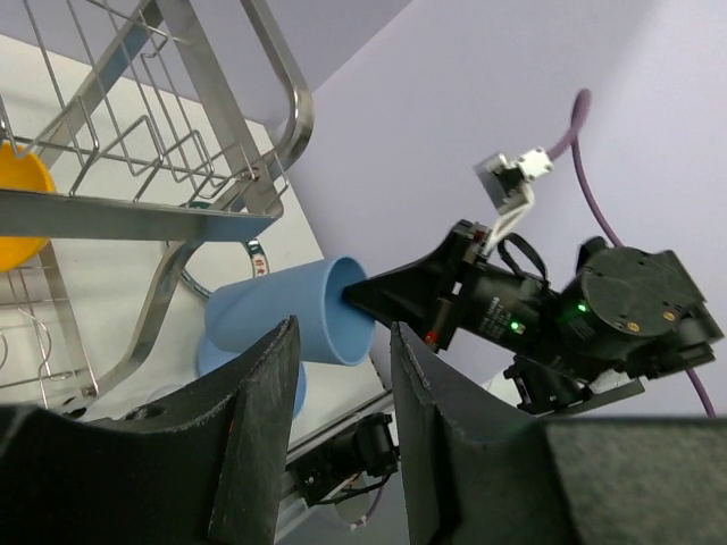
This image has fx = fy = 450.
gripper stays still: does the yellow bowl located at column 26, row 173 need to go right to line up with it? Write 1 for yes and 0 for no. 1
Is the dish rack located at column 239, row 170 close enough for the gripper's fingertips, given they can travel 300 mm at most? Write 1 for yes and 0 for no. 1
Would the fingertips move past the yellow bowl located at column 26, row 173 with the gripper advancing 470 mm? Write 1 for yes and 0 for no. 1
